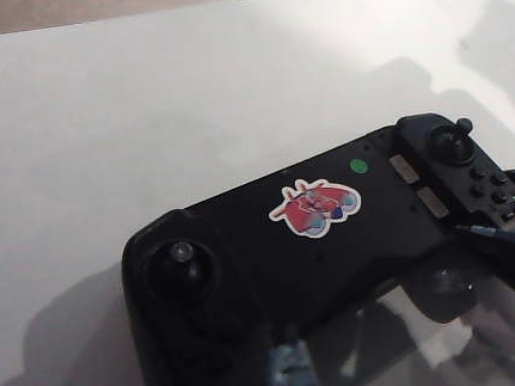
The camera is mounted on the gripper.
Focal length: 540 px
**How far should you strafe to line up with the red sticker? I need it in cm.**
0.1 cm to the right

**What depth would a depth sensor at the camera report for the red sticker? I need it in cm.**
29.3 cm

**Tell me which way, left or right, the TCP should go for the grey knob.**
left

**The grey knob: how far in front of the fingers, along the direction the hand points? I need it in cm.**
12.0 cm

